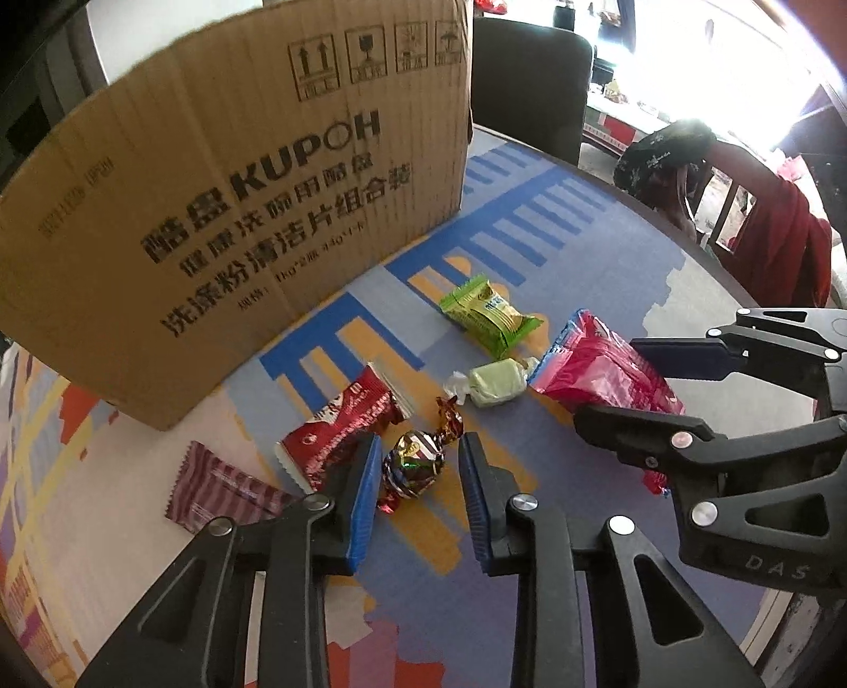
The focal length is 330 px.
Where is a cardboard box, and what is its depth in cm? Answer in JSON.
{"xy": [292, 142], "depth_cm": 9.1}
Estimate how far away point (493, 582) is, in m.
0.108
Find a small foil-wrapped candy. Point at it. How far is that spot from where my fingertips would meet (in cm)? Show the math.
Where the fingertips would meet: at (418, 444), depth ≈ 13.1 cm
Small foil-wrapped candy: at (413, 464), depth ≈ 11.5 cm
Forward = object depth - fingertip depth = 11.5 - 13.1 = -1.6 cm
Right of the fingertips ≈ -0.2 cm
Down from the fingertips ≈ 0.4 cm
Distance = sqrt(forward^2 + right^2 + down^2) = sqrt((-1.6)^2 + (-0.2)^2 + 0.4^2) = 1.7 cm
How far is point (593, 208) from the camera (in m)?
0.208
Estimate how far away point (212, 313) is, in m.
0.120
